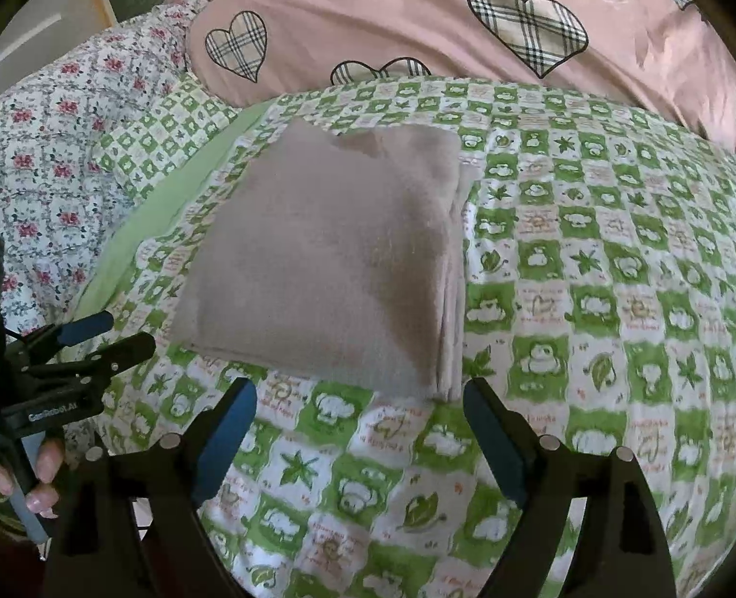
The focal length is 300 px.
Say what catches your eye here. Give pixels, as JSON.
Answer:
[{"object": "floral sheet", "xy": [47, 141]}]

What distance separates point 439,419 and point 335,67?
0.616 metres

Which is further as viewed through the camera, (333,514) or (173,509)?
(333,514)

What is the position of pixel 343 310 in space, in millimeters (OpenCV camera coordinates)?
(-15, 7, 181)

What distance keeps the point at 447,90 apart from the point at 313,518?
55.5 cm

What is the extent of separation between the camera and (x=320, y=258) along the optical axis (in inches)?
7.75

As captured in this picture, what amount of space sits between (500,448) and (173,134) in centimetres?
80.4

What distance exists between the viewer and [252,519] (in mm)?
146

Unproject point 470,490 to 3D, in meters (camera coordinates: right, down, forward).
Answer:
(0.054, 0.099, 0.124)

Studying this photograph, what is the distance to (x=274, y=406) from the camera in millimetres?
194

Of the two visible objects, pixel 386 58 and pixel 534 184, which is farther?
pixel 386 58

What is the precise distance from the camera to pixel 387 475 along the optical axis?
0.491 ft

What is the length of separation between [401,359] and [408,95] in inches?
17.56

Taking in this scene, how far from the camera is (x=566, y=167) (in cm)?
25.8

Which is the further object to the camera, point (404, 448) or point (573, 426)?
point (404, 448)

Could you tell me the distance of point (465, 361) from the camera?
0.186 metres

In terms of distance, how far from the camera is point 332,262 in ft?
0.639

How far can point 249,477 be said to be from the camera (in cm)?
16.0
